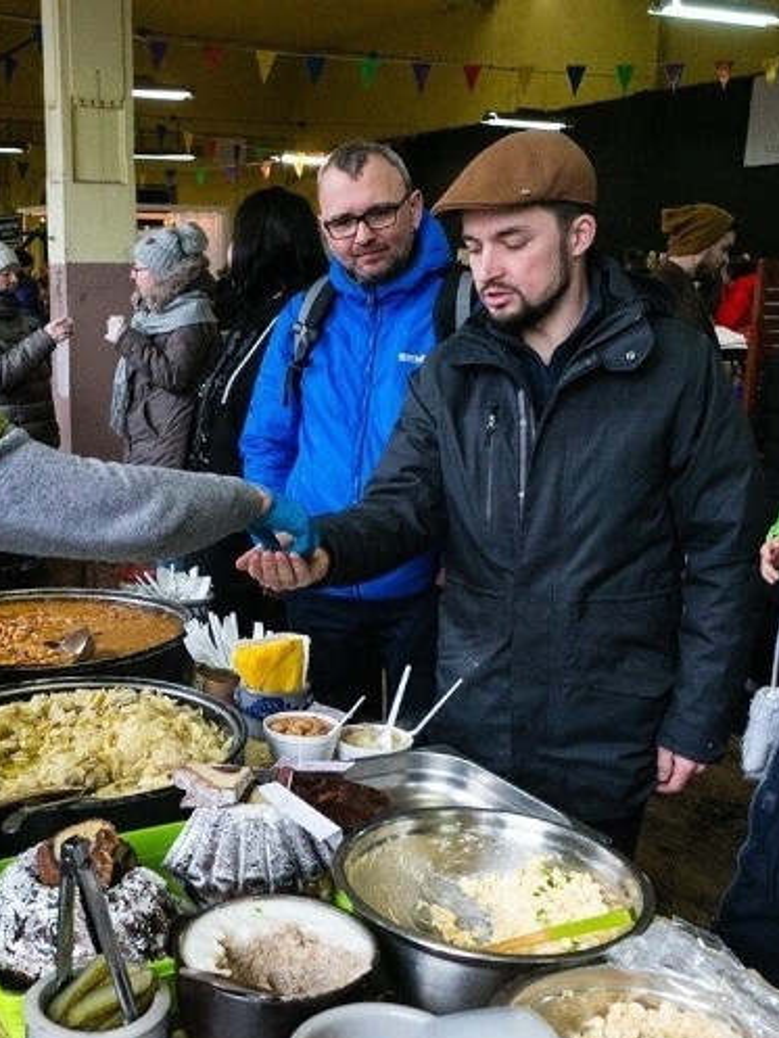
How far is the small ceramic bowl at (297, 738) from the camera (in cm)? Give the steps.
Edge pixels: (262, 728), (340, 728)
True size ≈ 13.9 cm
Apparent size = 340 - 262 = 78 px
Focal length ≈ 1140 px
Depth = focal length · true size / apparent size = 1140 · 13.9 / 78 = 203.2 cm
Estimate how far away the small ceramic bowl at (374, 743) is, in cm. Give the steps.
Edge pixels: (336, 747), (411, 736)
True size ≈ 13.9 cm
Apparent size = √((411 - 336)² + (747 - 736)²) = 76 px
Depth = focal length · true size / apparent size = 1140 · 13.9 / 76 = 208.5 cm
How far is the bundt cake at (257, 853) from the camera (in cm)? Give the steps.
Edge pixels: (162, 863), (329, 845)
True size ≈ 22.2 cm
Apparent size = √((329 - 162)² + (863 - 845)²) = 168 px
Depth = focal length · true size / apparent size = 1140 · 22.2 / 168 = 150.6 cm
